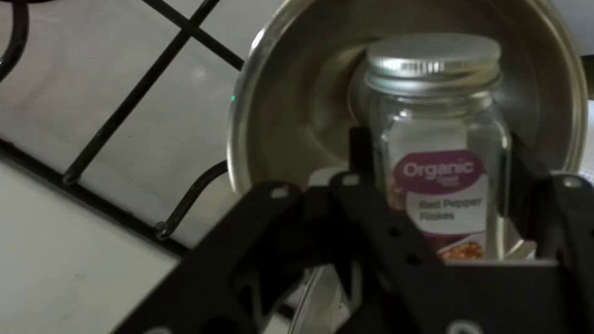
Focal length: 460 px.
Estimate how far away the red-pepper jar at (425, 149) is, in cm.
14.7
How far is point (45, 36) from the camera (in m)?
0.28
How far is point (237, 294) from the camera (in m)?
0.09
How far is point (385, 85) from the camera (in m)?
0.14
